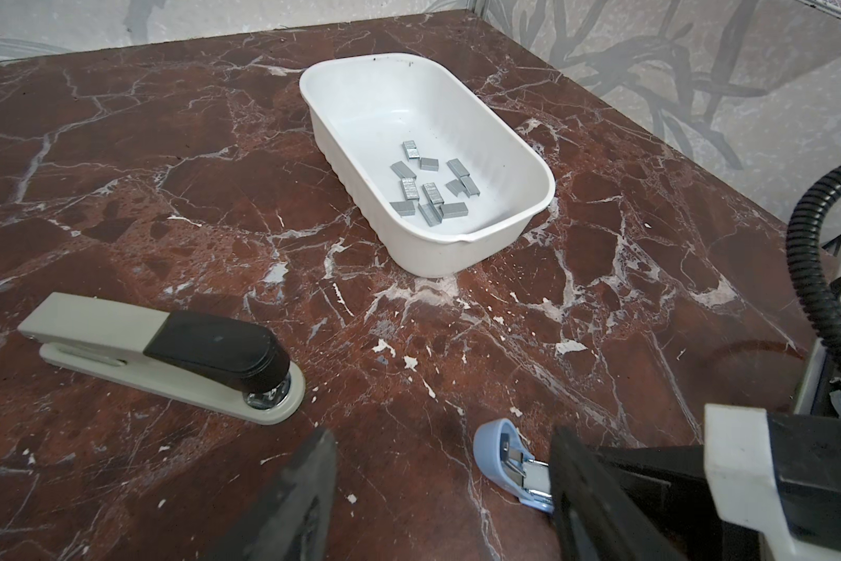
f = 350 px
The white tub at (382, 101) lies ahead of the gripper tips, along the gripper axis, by 380 mm.
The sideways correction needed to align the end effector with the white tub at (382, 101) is 64 mm to the left.
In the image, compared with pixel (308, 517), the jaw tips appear higher.
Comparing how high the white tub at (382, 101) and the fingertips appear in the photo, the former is higher.
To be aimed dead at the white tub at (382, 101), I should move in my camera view up.
